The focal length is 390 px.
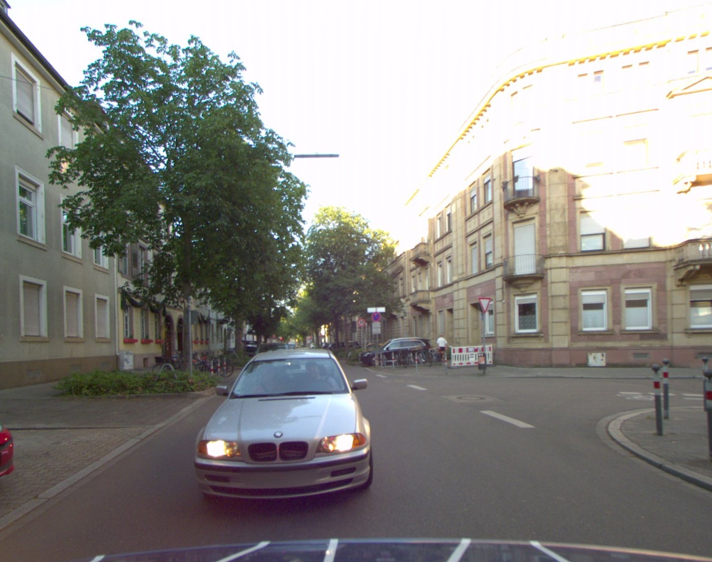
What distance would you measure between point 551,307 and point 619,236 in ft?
13.2

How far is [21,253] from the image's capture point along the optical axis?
1306cm

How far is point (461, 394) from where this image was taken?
11.2 m

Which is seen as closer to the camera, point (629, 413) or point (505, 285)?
point (629, 413)

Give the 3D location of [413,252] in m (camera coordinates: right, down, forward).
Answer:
(4.52, -2.03, 32.10)

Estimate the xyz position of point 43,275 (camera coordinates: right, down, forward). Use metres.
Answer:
(-11.62, -0.17, 14.10)

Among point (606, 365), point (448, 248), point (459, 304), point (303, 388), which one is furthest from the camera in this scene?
point (448, 248)

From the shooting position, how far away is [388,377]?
17264mm

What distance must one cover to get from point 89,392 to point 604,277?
2054 centimetres

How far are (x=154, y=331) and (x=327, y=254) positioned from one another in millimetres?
16484

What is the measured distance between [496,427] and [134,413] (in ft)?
26.7

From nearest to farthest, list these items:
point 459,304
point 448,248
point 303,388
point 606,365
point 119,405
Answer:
1. point 303,388
2. point 119,405
3. point 606,365
4. point 459,304
5. point 448,248

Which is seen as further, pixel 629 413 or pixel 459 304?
pixel 459 304

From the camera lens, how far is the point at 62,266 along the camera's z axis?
15.4m

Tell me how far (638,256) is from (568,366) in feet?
18.2

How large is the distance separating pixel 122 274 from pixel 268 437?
2119 centimetres

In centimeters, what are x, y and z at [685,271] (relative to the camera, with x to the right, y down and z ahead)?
(1334, -21, 1690)

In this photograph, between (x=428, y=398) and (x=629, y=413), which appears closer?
(x=629, y=413)

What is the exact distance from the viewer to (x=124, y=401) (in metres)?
10.2

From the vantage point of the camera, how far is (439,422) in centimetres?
725

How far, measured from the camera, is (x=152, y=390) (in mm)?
10855

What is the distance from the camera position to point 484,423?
285 inches

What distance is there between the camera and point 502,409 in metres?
8.72
